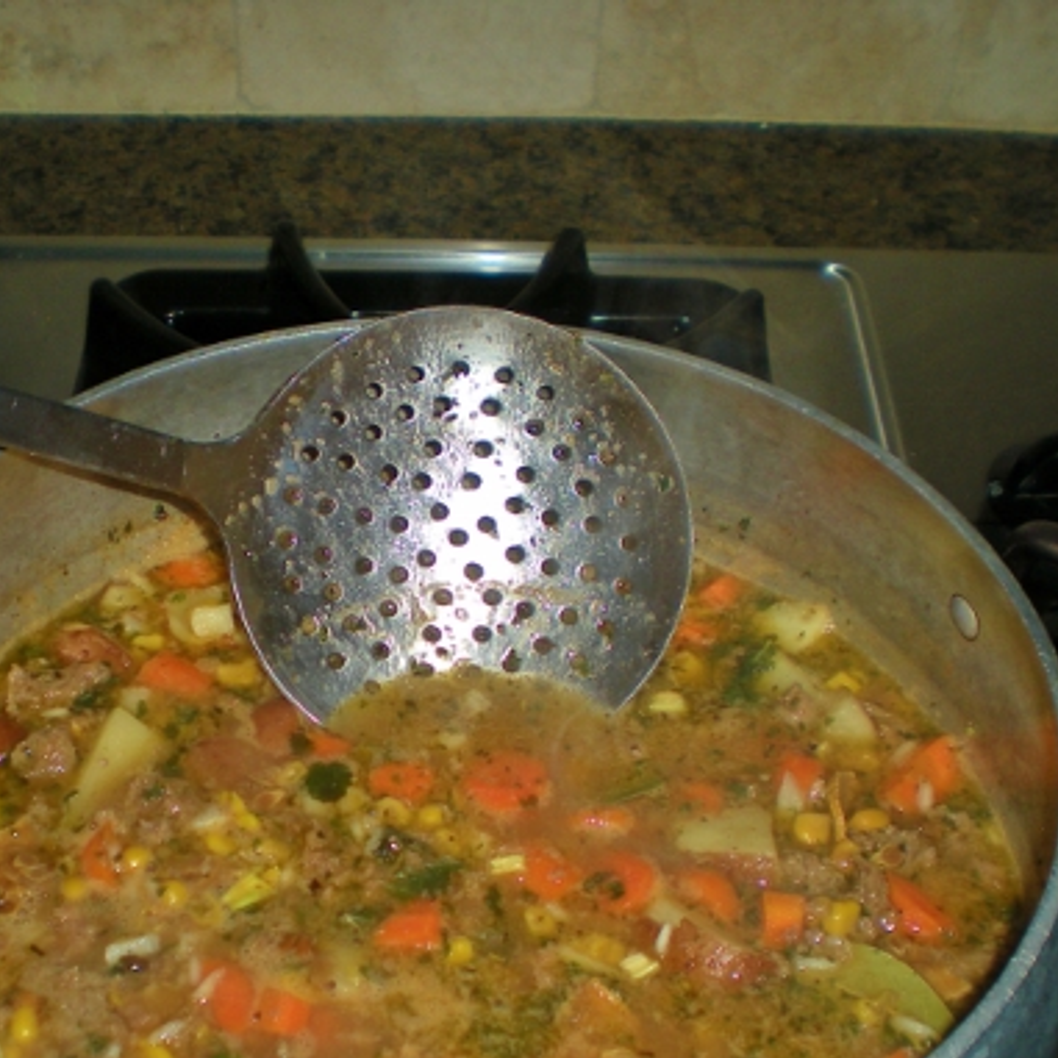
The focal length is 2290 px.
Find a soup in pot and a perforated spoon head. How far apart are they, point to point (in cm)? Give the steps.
Soup in pot: pixel (440, 903), depth: about 56.2 cm
Perforated spoon head: pixel (454, 515), depth: about 57.7 cm
Gap across the image: about 9.6 cm
Depth gap = 57.7 - 56.2 = 1.5 cm
Straight-line distance = sqrt(gap across the image^2 + depth gap^2) = sqrt(9.6^2 + 1.5^2) = 9.7 cm
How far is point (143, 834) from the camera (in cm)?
57.4
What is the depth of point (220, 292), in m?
0.706
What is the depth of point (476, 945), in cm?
55.4
